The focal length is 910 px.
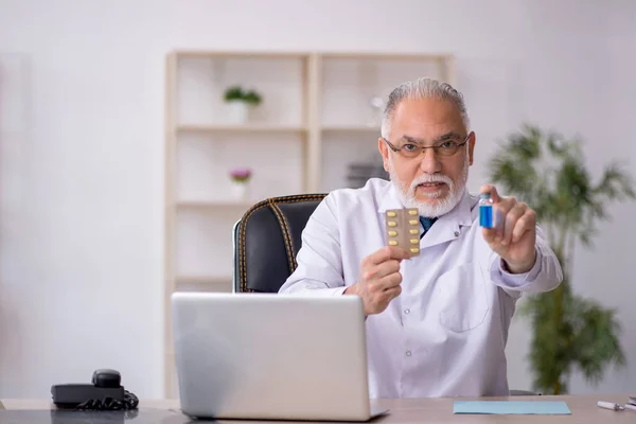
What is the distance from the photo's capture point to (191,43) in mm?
4820

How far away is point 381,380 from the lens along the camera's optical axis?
2162 mm

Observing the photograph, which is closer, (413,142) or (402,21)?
(413,142)

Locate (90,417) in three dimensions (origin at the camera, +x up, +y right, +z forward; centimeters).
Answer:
(-36, -40, 160)

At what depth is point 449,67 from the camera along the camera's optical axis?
4.66 metres

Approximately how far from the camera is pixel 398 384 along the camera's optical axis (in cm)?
216

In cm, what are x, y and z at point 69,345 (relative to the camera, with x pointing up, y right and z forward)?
(-69, -130, 477)

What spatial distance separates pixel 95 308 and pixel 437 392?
302 centimetres

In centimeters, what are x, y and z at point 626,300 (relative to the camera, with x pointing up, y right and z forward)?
(-49, 171, 507)

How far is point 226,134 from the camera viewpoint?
4.82 meters

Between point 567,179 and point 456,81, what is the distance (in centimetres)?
80

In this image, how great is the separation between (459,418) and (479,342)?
0.60 meters

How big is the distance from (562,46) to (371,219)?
309cm

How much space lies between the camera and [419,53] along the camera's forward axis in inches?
185

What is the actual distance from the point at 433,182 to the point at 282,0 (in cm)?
289

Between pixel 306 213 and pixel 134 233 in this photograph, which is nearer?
pixel 306 213

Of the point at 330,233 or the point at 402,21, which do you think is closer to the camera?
the point at 330,233

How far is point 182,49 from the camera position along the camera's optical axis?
469 cm

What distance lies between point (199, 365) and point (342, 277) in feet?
2.84

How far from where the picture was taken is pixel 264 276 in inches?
88.4

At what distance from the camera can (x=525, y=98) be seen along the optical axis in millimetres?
5004
